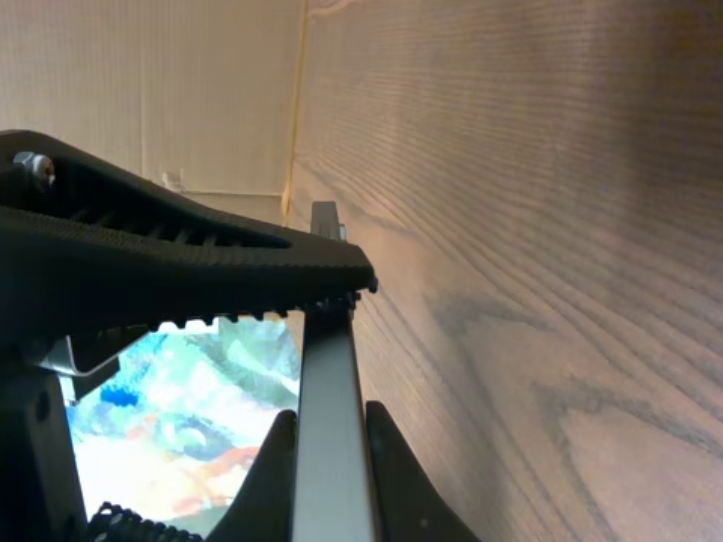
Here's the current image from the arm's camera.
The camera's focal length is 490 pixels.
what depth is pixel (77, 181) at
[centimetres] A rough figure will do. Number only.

9

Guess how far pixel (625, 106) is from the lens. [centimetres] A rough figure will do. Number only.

20

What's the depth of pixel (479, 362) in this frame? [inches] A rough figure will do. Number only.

11

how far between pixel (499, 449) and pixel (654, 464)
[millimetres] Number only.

93

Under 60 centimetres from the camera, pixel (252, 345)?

nope

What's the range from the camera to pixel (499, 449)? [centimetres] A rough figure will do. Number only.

27

